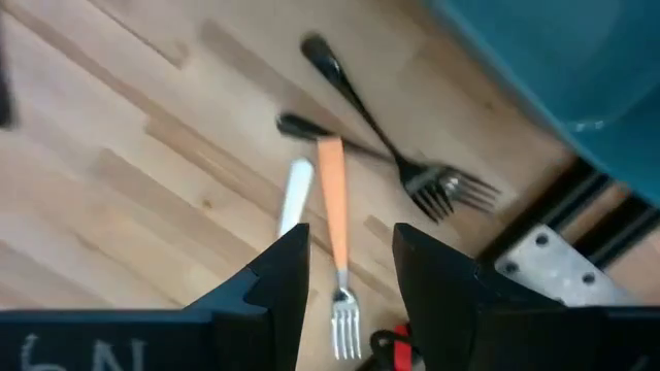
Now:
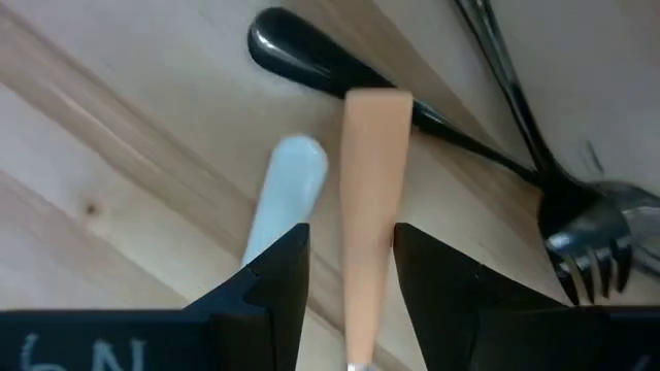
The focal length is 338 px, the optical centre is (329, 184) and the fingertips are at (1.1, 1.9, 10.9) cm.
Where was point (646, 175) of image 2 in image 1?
[442, 154]
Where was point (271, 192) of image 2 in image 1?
[291, 186]
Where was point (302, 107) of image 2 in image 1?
[301, 147]
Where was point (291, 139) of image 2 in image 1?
[298, 161]
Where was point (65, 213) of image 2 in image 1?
[194, 207]
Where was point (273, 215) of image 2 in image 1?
[293, 197]
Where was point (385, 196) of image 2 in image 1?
[339, 184]
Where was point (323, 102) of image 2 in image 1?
[309, 143]
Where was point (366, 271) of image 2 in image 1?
[340, 223]
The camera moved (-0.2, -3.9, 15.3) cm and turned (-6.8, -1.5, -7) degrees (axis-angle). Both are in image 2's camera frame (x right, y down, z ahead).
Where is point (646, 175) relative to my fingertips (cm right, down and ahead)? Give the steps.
Same point in image 1: (442, 154)
Lens distortion: small
Without the rotation = (442, 154) rotated by (6.8, 1.5, 7) degrees = (459, 128)
Shift in x = 459 − 646 = -187 px
Pixels from centre = 459 − 329 = 130 px
Depth = (focal length × move right − pixels from centre × move ahead) / shift = (338 × (-0.2) − 130 × 15.3) / (-187) = (-67.6 − 1989) / (-187) = -2056.6 / (-187) = 11.0 cm
Right of the camera = (x − centre x) × depth / focal length = (646 − 329) × 11.0 / 338 = 10.3 cm
Down from the camera = (y − centre y) × depth / focal length = (175 − 184) × 11.0 / 338 = -0.3 cm
From the fingertips = (right, down, depth) − fingertips = (10.3, -0.3, 11.0) − (1.1, 1.9, 10.9) = (9.2, -2.2, 0.1) cm
Is that point where the fingertips would close? no
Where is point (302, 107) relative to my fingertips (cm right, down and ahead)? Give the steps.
Same point in image 1: (301, 147)
Lens distortion: small, but there's too little parallax to triangulate reliably
Depth by eye ≈ 10.6 cm
Right of the camera = (x − centre x) × depth / focal length = (302 − 329) × 10.6 / 338 = -0.8 cm
Down from the camera = (y − centre y) × depth / focal length = (107 − 184) × 10.6 / 338 = -2.4 cm
From the fingertips = (right, down, depth) − fingertips = (-0.8, -2.4, 10.6) − (1.1, 1.9, 10.9) = (-1.9, -4.3, -0.3) cm
Is that point where the fingertips would close? no
